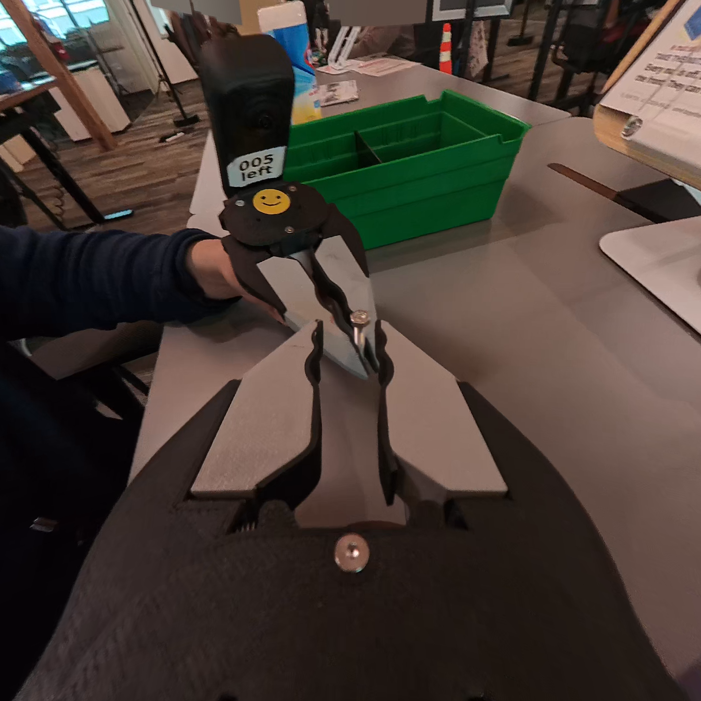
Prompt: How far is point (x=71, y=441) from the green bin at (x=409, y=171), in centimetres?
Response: 42.5 cm.

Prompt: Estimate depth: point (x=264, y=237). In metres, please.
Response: 0.198 m.

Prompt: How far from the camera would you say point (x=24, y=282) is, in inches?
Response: 12.2 in.

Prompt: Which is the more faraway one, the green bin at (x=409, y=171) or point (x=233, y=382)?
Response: The green bin at (x=409, y=171).

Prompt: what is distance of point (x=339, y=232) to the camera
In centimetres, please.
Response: 21.2 cm.

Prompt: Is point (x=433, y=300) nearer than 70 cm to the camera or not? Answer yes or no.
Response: Yes.

